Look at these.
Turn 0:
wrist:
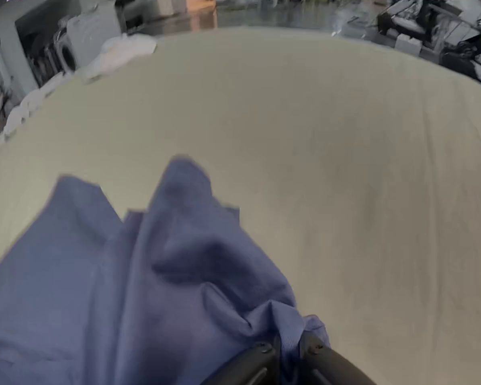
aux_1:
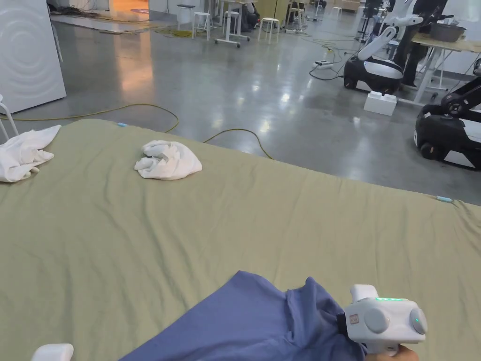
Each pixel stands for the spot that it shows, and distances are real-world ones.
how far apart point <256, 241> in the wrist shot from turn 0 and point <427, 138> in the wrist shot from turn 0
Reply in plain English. The straight-line distance between point <256, 241> in the wrist shot from turn 0 and point <427, 138> in the wrist shot from turn 0 is 8.9 inches.
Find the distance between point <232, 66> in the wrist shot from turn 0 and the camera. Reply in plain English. In camera coordinates, point <232, 66> in the wrist shot from turn 0 has a depth of 13.9 inches.
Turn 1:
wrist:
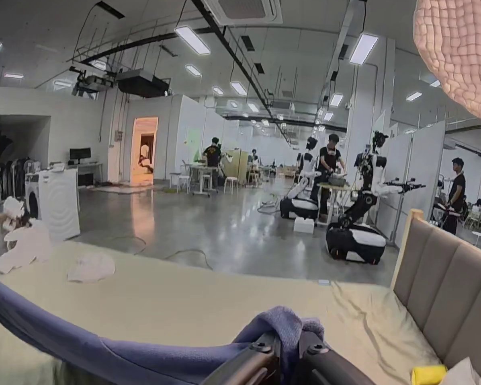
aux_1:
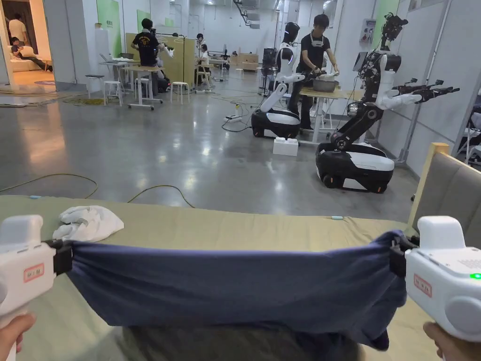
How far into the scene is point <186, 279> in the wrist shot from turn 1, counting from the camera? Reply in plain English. Along the camera's viewing axis, point <186, 279> in the wrist shot from turn 1 is 35.5 inches out.
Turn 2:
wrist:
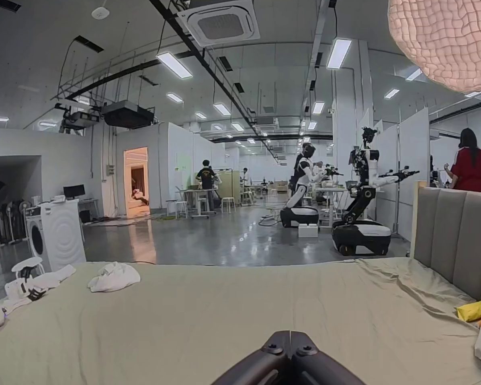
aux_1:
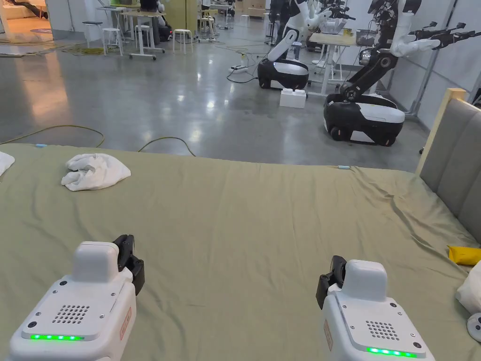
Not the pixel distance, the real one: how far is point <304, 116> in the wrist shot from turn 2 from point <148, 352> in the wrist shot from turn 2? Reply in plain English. A straight line from point <304, 116> in the wrist shot from turn 2 to point <148, 352> in the wrist shot from turn 2 would be 285.0 inches long.
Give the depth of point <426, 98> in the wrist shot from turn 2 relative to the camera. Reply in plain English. From the look of it, point <426, 98> in the wrist shot from turn 2 is 213.7 inches from the camera.
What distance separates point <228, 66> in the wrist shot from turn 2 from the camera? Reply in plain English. The depth of point <228, 66> in the wrist shot from turn 2 is 255.5 inches.
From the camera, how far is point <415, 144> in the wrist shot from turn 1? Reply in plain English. Point <415, 144> in the wrist shot from turn 1 sits 95.5 inches from the camera.
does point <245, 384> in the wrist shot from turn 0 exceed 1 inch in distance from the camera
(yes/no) Yes.
